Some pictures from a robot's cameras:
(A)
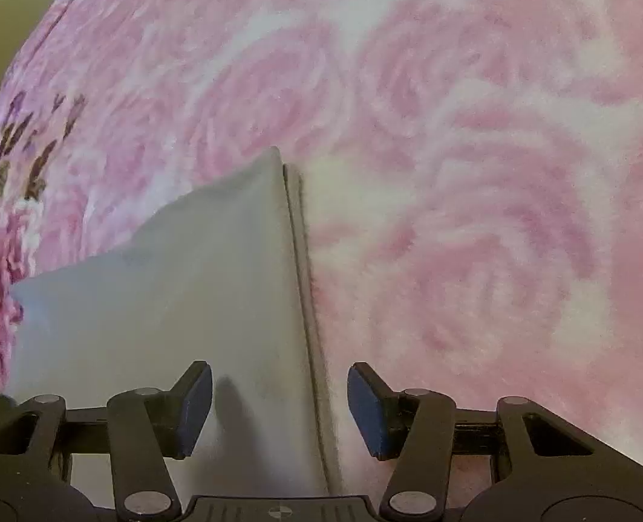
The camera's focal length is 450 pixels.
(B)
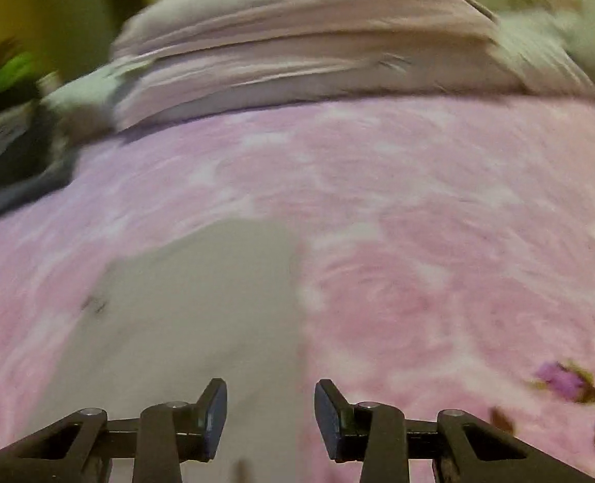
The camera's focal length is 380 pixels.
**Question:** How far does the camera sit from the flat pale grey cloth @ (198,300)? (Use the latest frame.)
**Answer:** 30.5 centimetres

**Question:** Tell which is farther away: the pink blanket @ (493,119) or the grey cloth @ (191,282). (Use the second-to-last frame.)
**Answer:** The grey cloth

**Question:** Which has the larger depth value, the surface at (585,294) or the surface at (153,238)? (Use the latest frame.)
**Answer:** The surface at (153,238)

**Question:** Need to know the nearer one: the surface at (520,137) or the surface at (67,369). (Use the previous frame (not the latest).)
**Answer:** The surface at (520,137)

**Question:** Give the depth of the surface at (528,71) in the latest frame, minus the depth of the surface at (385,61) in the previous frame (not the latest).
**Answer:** 38.9 centimetres

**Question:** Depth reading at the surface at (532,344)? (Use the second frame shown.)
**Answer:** 21.9 centimetres

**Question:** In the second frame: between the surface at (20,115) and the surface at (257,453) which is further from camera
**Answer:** The surface at (20,115)

